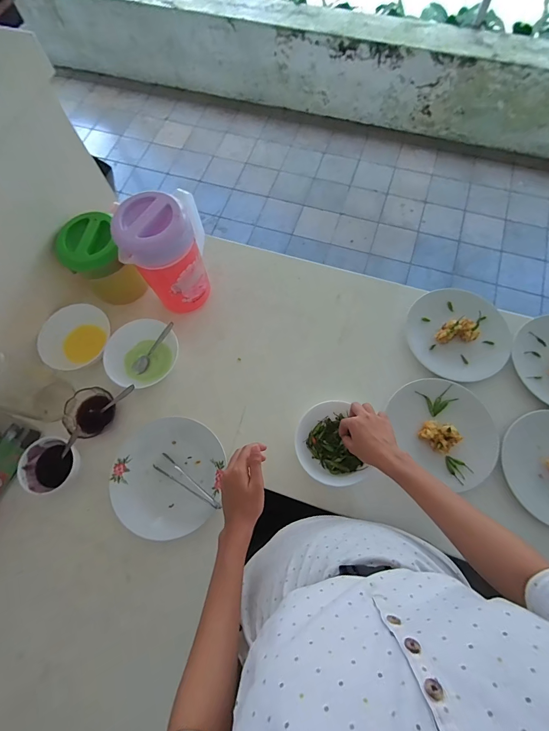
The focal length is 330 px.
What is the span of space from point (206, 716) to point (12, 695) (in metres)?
0.45

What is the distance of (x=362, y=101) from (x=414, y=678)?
234.8 cm

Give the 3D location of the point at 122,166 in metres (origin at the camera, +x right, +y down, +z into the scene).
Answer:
(-0.876, -1.154, 1.933)

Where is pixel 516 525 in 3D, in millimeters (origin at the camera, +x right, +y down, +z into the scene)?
(423, 280, 586)

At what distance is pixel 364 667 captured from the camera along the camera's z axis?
0.21m

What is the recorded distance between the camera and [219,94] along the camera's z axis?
6.707ft

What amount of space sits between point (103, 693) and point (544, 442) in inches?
33.28

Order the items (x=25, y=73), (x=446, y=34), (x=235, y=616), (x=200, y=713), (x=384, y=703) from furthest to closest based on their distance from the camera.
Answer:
1. (x=446, y=34)
2. (x=25, y=73)
3. (x=235, y=616)
4. (x=200, y=713)
5. (x=384, y=703)

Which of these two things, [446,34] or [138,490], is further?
[446,34]

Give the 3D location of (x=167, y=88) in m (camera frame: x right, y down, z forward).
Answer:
(-0.693, -1.799, 2.169)

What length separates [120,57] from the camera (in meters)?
2.05

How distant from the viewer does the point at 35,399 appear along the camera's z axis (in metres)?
0.66

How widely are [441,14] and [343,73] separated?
0.55m

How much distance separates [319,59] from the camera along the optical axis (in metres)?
1.70

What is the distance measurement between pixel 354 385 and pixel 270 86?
2053 mm

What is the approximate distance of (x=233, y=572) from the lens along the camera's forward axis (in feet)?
1.33

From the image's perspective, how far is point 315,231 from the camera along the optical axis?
170.4cm

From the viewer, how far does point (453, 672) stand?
202 millimetres

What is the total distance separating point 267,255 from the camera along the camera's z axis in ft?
2.60

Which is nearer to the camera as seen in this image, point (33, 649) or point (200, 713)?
point (200, 713)

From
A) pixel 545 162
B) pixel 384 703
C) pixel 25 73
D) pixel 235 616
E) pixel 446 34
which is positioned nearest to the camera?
pixel 384 703

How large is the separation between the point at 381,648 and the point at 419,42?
7.345 feet

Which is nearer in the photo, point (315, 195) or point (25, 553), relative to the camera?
point (25, 553)
